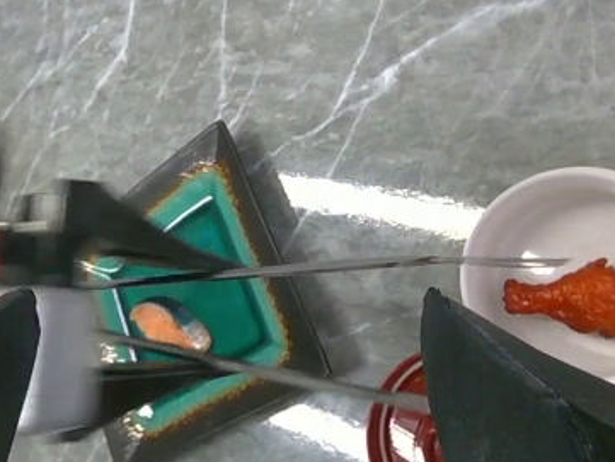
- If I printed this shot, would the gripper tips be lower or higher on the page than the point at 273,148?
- lower
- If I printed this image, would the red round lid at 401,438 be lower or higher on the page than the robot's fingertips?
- lower
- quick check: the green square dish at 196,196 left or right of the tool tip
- left
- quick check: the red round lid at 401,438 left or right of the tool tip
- right
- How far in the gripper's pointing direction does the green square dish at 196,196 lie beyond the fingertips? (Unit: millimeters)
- 270mm
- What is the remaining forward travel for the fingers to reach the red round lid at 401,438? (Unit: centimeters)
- 8.2cm
